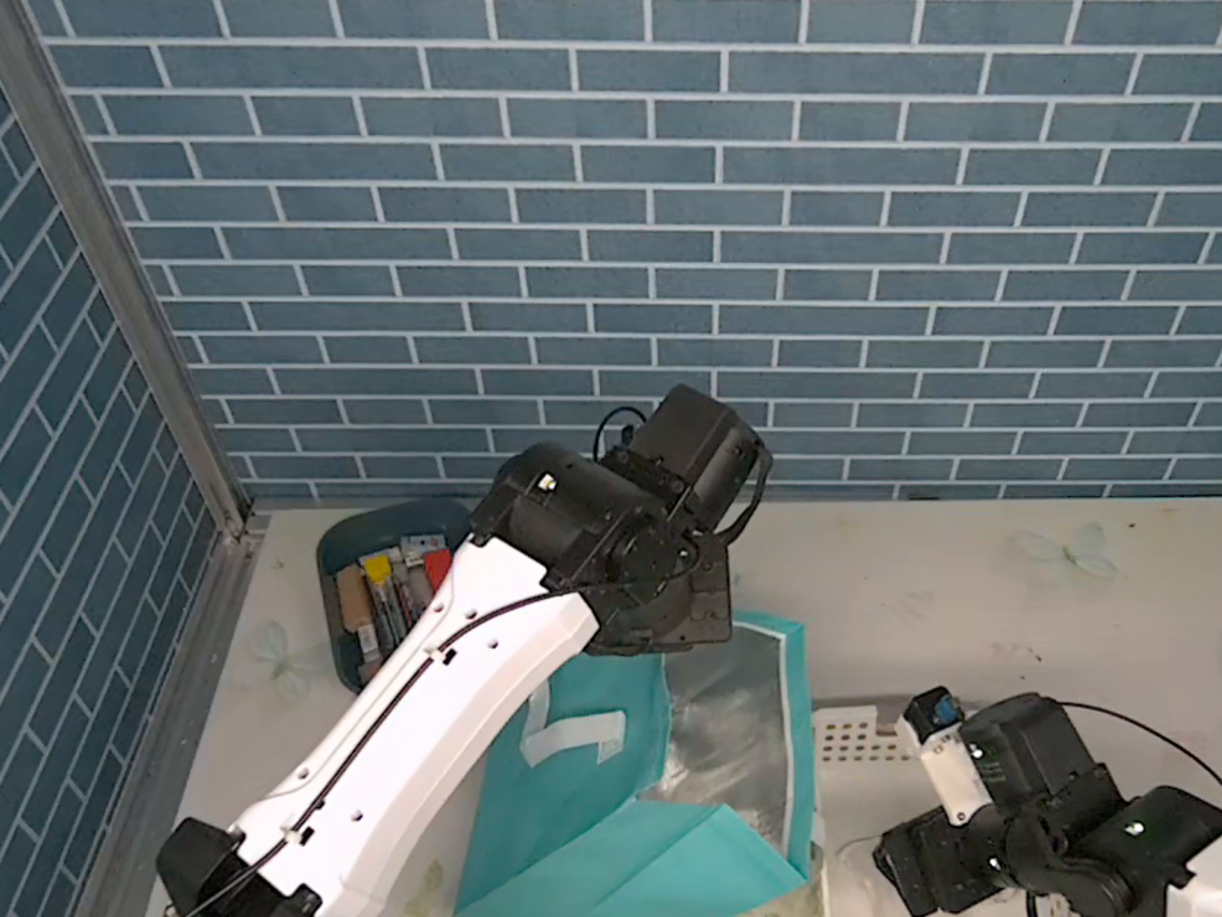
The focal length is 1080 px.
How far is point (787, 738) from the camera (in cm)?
85.6
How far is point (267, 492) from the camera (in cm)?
126.2
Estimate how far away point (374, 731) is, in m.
0.47
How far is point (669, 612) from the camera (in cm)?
62.2
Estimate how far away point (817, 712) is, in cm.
95.5
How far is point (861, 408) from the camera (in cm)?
117.3
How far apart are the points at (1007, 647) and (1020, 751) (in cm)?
47.1
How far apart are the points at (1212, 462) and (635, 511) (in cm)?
96.9
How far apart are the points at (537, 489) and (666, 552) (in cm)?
7.2
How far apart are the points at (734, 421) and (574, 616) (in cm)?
15.4
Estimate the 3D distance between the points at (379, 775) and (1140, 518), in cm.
101.8
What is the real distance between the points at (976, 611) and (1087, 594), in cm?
13.1
